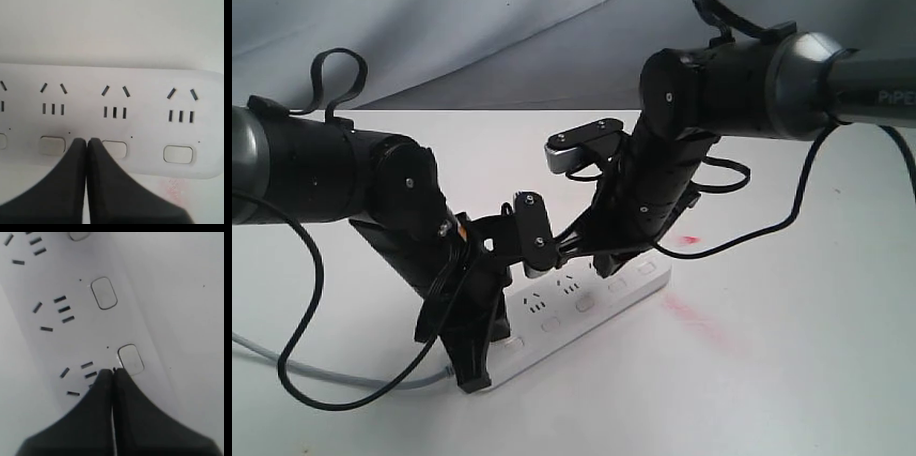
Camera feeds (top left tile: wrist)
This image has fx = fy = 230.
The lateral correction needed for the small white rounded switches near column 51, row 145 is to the left.
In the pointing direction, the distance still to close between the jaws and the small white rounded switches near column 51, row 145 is 1.6 in.
